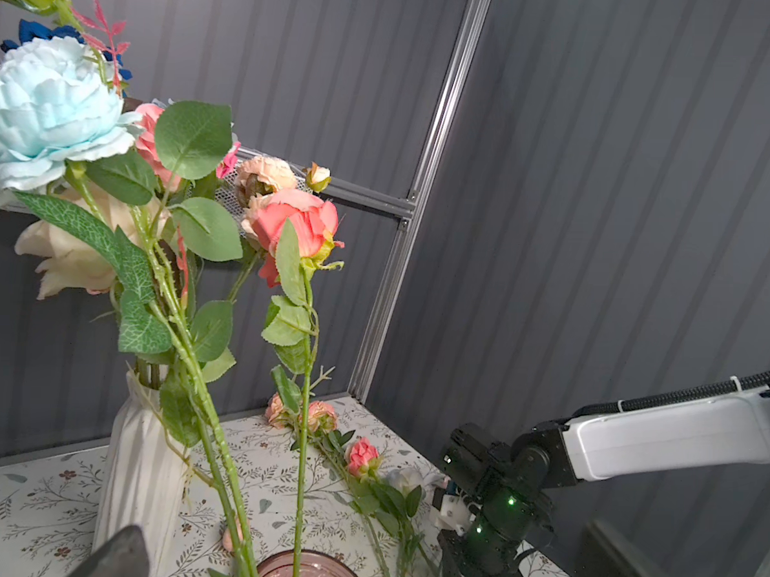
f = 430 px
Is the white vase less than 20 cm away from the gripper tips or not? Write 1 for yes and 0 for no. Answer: 0
